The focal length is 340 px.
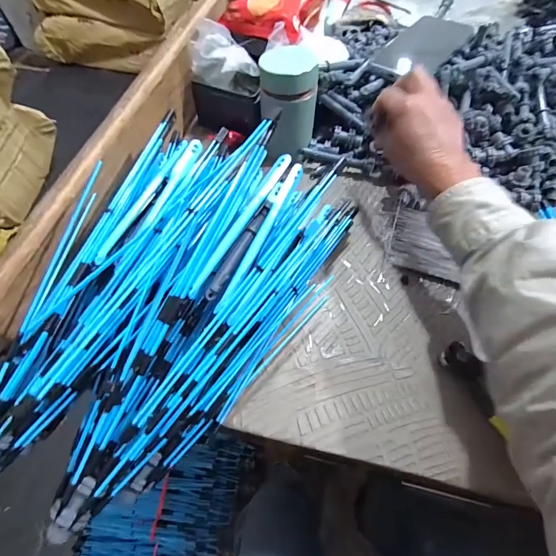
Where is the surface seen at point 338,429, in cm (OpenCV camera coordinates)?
(5.2, 12.9, 28.5)

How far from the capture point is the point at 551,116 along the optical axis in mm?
415

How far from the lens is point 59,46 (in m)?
1.61

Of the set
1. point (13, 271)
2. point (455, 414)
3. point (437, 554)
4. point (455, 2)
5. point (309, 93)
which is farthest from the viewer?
point (455, 2)

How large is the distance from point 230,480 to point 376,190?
0.57m

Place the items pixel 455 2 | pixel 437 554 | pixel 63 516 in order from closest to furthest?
1. pixel 63 516
2. pixel 437 554
3. pixel 455 2

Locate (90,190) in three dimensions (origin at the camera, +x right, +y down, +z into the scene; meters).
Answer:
(-0.171, -0.080, 0.306)

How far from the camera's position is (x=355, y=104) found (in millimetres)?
418

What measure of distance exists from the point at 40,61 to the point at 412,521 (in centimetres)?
256.5

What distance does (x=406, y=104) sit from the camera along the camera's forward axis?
0.32 meters

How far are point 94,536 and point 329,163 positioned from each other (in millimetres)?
836

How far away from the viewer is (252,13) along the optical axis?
1.428 ft

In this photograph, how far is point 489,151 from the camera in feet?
1.33

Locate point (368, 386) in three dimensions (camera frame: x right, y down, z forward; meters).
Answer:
(0.082, 0.098, 0.304)

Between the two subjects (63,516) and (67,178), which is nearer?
(63,516)

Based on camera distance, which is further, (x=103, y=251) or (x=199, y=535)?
(x=199, y=535)

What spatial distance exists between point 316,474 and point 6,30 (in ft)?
8.07

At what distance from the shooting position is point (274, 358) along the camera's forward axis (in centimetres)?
31.4

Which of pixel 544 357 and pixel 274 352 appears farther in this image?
pixel 274 352

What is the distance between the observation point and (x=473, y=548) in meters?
0.45

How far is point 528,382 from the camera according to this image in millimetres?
221

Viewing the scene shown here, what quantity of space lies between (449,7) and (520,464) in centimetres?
74.8

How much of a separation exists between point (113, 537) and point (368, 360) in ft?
2.29
